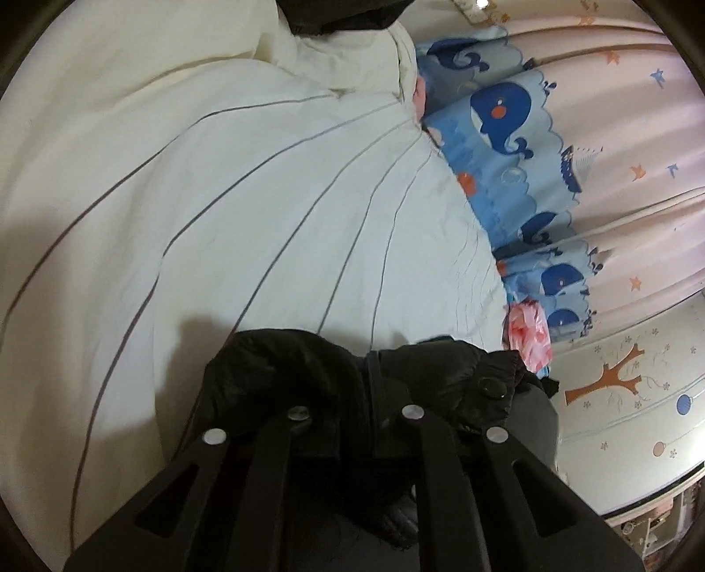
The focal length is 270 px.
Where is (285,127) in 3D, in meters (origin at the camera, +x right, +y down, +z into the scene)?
(-0.058, -0.141, 0.193)

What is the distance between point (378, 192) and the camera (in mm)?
348

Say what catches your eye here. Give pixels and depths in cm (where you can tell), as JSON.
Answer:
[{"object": "striped sheet", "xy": [220, 198], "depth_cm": 11.9}, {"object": "black jacket", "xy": [309, 379], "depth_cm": 9.3}, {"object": "curtain", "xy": [507, 145], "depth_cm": 71.0}, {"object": "wall", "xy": [626, 396]}]

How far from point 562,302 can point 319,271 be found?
4.585 feet

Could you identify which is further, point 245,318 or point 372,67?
point 372,67

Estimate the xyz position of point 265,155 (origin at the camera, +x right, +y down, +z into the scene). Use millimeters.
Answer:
(-60, -94, 160)

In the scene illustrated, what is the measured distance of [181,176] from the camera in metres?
0.098

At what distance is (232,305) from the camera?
112 mm

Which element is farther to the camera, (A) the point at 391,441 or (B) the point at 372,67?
(B) the point at 372,67

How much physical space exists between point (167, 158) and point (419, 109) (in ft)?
2.708

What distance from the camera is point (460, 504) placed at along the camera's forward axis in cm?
4.2

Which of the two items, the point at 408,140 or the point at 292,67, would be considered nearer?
the point at 292,67

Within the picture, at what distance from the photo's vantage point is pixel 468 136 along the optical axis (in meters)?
0.720

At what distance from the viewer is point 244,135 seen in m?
0.143

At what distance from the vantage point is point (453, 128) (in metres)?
0.706

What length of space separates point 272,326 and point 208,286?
3.9 centimetres

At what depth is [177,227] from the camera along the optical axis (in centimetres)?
9.3

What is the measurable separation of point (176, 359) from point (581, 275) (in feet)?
4.258
